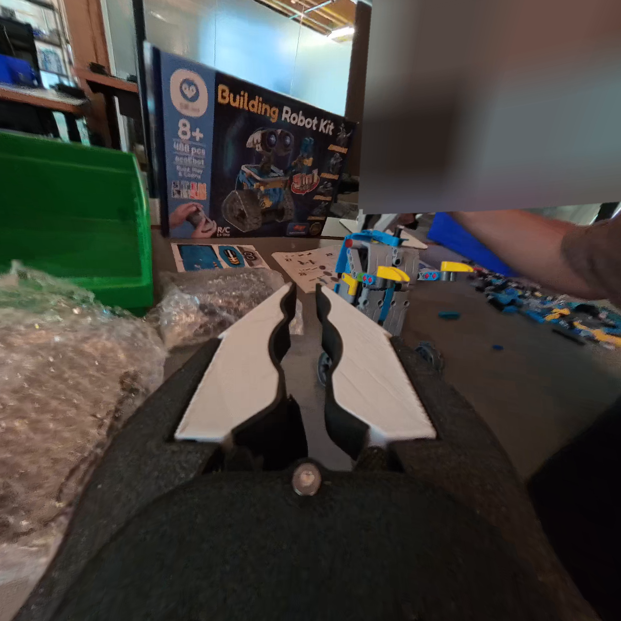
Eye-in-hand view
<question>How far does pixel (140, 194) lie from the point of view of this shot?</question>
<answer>Approx. 299 mm</answer>
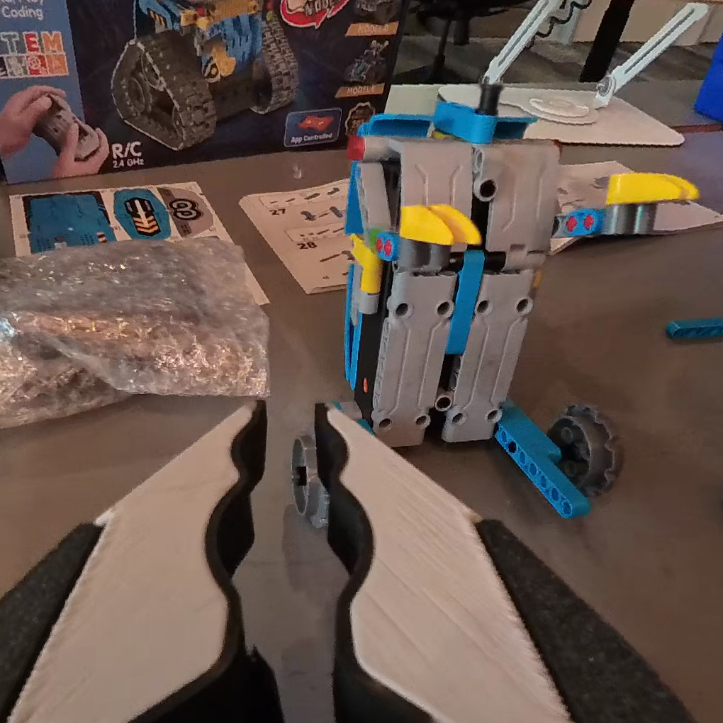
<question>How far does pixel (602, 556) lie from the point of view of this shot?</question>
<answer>Approx. 228 mm</answer>
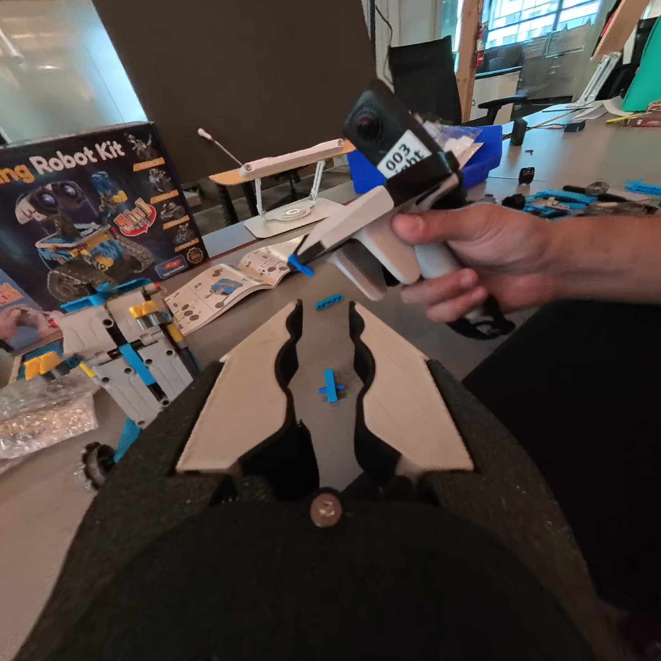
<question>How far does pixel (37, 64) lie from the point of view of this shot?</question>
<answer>Approx. 2492 mm</answer>
